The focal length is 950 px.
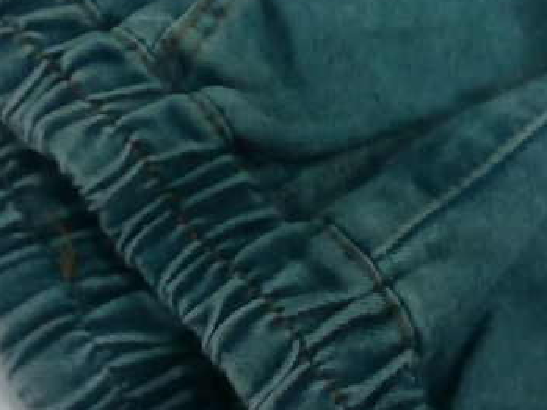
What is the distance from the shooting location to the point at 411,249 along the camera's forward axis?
0.245 metres

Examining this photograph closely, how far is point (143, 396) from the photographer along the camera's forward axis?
0.711 feet

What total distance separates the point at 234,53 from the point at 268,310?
0.080 metres

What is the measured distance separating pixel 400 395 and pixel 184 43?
0.111 metres

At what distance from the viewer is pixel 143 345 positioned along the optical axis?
221 millimetres

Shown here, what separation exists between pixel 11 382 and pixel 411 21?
157 millimetres

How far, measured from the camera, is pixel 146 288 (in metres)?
0.229

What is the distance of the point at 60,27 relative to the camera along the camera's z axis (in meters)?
0.247

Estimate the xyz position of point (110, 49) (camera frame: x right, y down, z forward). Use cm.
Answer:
(-4.3, -4.1, 24.9)

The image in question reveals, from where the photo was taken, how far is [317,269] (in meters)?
0.232

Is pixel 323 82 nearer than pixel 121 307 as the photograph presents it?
No

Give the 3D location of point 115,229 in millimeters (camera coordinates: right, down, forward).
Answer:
(-38, 6, 226)

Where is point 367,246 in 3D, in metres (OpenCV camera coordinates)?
(0.024, 0.010, 0.242)

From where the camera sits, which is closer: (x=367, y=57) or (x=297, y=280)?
(x=297, y=280)

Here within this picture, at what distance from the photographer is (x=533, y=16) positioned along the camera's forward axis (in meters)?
0.301

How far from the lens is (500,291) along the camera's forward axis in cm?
25.2

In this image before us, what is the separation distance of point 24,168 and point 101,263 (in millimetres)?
30

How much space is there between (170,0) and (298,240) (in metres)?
0.081

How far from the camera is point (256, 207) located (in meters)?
0.237

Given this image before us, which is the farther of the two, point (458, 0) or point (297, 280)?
point (458, 0)

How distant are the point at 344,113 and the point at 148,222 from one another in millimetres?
69
